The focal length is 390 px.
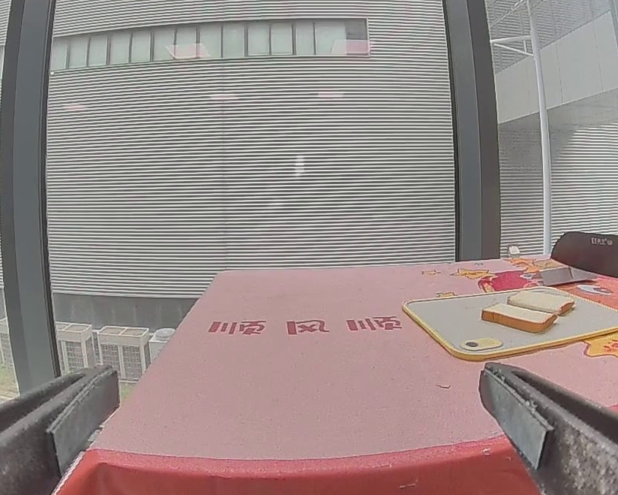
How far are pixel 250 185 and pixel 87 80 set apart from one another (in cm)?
63.8

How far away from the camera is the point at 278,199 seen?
1.176m

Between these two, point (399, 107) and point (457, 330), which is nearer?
point (457, 330)

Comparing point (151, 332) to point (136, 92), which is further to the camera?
point (151, 332)

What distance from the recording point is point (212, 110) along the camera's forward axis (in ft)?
3.665

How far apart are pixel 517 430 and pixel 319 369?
0.289 m

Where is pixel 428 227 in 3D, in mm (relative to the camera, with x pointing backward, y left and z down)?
(-1224, -377, -55)

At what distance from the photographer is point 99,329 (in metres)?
1.211

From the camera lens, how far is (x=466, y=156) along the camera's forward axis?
1.129 meters

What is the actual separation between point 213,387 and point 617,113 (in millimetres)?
1565

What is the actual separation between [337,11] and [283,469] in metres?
1.223

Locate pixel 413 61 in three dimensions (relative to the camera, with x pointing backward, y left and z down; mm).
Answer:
(-1132, -338, -576)

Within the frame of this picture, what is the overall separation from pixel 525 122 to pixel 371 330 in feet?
3.486

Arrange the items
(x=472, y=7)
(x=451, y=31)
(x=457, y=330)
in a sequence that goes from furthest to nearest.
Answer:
(x=451, y=31) > (x=472, y=7) > (x=457, y=330)

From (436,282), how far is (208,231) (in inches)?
28.86

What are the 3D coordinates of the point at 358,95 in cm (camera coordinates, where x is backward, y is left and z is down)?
(-114.0, -15.4, -46.0)

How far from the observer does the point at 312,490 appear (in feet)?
0.740

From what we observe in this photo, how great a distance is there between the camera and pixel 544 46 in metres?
1.122

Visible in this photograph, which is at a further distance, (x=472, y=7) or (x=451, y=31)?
(x=451, y=31)

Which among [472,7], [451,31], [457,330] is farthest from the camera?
[451,31]

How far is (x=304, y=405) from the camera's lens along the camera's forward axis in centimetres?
30.7

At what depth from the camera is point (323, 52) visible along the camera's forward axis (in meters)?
1.108

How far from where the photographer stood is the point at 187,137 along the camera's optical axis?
1.126 meters
